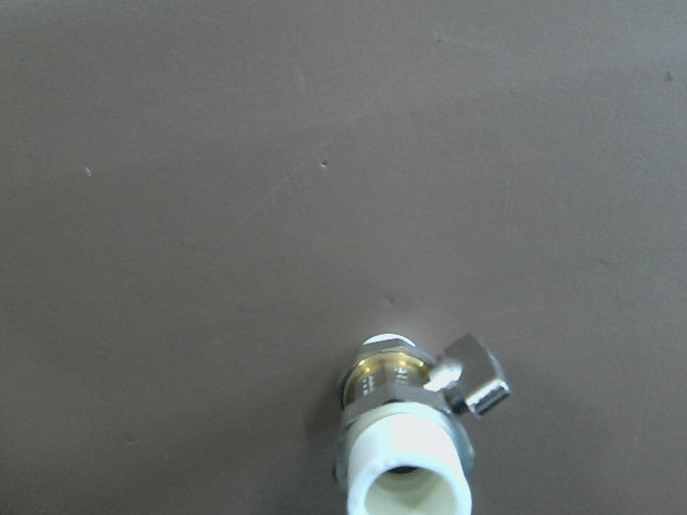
Operator: Is the spot at x=457, y=337 in excess of 51cm from the lens? (Y/N)
Robot: N
Operator: Where along the depth axis is the spot at x=439, y=65, counting from the camera?
Robot: about 21.0cm
Operator: camera to the spot at x=548, y=81 distance pls
Robot: about 20.9cm
Operator: How far is the spot at x=133, y=410 from where the picture was taken?
Robot: about 23.8cm
